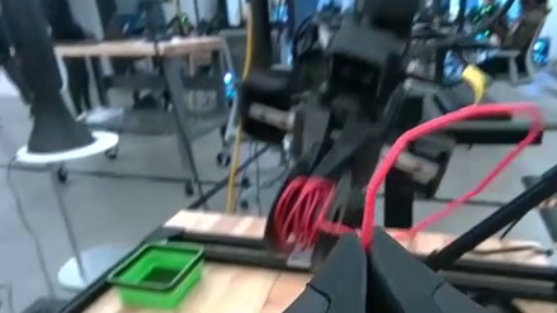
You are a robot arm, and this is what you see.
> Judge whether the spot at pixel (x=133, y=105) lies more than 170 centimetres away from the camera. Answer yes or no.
Yes.
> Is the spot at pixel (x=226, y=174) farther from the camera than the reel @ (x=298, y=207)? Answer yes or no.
Yes.
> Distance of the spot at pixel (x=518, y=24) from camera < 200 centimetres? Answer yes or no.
No.
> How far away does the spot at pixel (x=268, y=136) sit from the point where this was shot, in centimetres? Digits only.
37.8
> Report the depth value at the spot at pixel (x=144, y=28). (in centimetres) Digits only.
347.9
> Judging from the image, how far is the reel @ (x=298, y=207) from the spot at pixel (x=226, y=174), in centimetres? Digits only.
287.4
